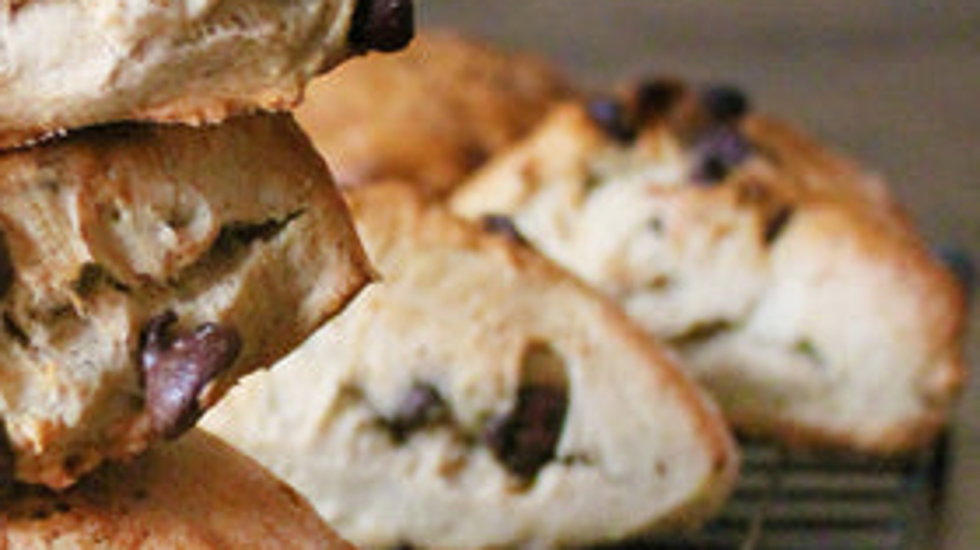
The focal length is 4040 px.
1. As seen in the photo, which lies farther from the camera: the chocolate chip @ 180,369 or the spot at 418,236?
spot at 418,236
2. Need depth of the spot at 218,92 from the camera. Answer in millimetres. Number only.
374
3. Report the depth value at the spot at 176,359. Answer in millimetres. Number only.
380
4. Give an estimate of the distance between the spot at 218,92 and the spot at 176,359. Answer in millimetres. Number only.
26
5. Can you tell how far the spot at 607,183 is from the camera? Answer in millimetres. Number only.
513
